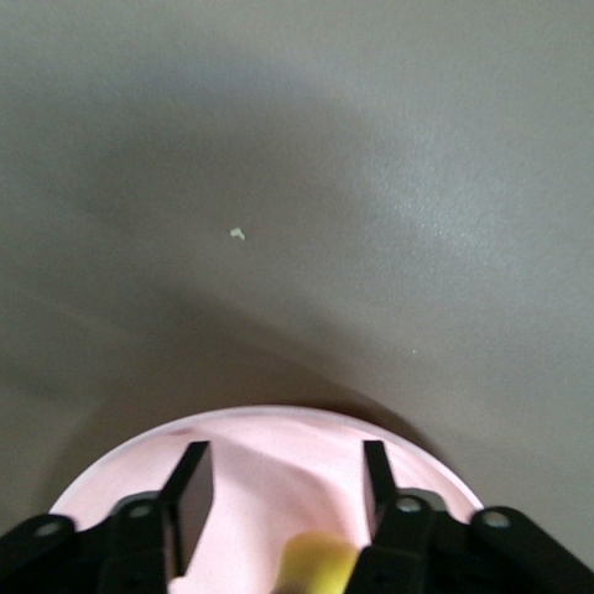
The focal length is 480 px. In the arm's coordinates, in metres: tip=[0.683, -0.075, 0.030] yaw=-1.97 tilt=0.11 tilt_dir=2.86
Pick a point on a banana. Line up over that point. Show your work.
Banana: pixel (316, 563)
Spot straight below the gripper: (288, 447)
Offset right in the image ~ 0.009 m
Offset up in the image ~ -0.024 m
Image right, in the arm's axes = (cos(yaw), sin(yaw)) = (cos(-1.97), sin(-1.97)) = (-0.389, -0.921)
Image up, in the arm's axes = (-sin(yaw), cos(yaw)) = (0.921, -0.389)
Move = offset right * image right + offset up * image up = 0.009 * (-0.389, -0.921) + (-0.024) * (0.921, -0.389) = (-0.026, 0.001) m
New position = tip + move = (0.683, -0.075) + (-0.026, 0.001) = (0.657, -0.074) m
Distance to move = sqrt((-0.026)**2 + 0.001**2) = 0.026 m
Lined up before moving (within 0.02 m)? 0.026 >= 0.02, so no
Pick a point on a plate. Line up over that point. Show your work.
Plate: pixel (415, 464)
Spot straight below the gripper: (288, 447)
Offset right in the image ~ 0.047 m
Offset up in the image ~ -0.005 m
Image right, in the arm's axes = (cos(yaw), sin(yaw)) = (cos(-1.97), sin(-1.97)) = (-0.389, -0.921)
Image up, in the arm's axes = (-sin(yaw), cos(yaw)) = (0.921, -0.389)
Move = offset right * image right + offset up * image up = 0.047 * (-0.389, -0.921) + (-0.005) * (0.921, -0.389) = (-0.023, -0.041) m
New position = tip + move = (0.683, -0.075) + (-0.023, -0.041) = (0.660, -0.116) m
Distance to move = sqrt((-0.023)**2 + (-0.041)**2) = 0.047 m
Lined up before moving (within 0.02 m)? 0.047 >= 0.02, so no
